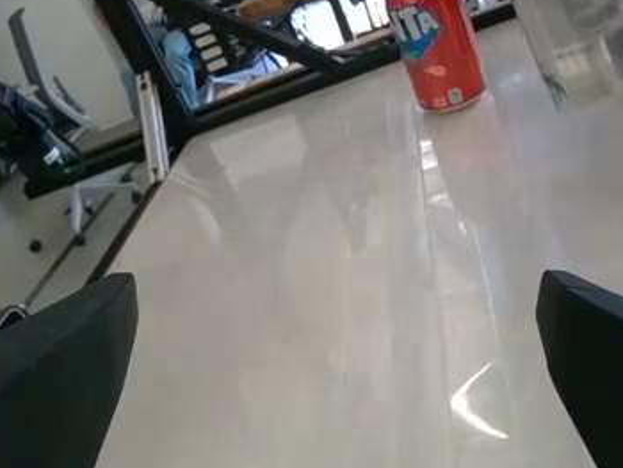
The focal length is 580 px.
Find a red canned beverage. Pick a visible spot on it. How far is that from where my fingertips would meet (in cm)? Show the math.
Where the fingertips would meet: at (350, 307), depth ≈ 10.9 cm
Red canned beverage: at (431, 24), depth ≈ 50.2 cm
Ahead = object depth - fingertip depth = 50.2 - 10.9 = 39.3 cm
Right of the fingertips ≈ 10.9 cm
Down from the fingertips ≈ -17.9 cm
Total distance = √(ahead² + right² + down²) = √(39.3² + 10.9² + (-17.9)²) = 44.5 cm
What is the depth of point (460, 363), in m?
0.30
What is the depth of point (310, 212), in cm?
50.6
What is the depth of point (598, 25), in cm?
31.8
